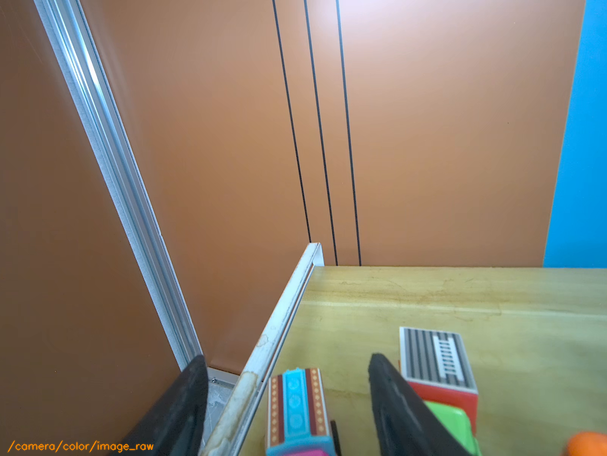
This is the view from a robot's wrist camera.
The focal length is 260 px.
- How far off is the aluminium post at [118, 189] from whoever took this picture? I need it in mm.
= 447
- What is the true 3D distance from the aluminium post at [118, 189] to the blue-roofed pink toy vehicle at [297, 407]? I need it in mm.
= 502
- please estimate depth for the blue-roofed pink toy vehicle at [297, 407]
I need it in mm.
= 99
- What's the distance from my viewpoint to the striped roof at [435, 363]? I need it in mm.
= 111
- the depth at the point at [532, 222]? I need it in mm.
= 296
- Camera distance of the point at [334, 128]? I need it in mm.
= 321
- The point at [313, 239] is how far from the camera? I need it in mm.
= 395
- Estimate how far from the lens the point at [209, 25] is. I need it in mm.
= 320
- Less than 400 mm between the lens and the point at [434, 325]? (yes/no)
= yes
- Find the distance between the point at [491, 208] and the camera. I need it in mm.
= 302
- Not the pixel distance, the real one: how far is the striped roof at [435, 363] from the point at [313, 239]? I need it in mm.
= 289
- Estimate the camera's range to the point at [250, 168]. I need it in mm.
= 381
